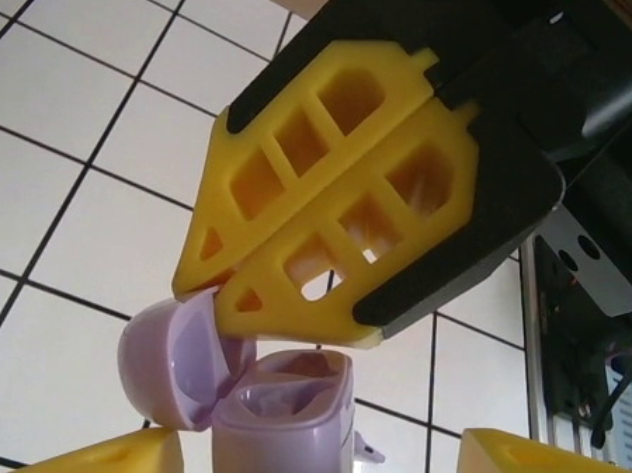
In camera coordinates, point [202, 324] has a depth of 3.9in.
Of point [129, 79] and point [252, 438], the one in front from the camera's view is point [252, 438].
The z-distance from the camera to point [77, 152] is 15.7in.
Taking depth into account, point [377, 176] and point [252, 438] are 1.8in apart.
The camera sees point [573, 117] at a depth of 3.2in.
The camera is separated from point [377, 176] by 3.7in.
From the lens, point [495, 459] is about 3.0in away.
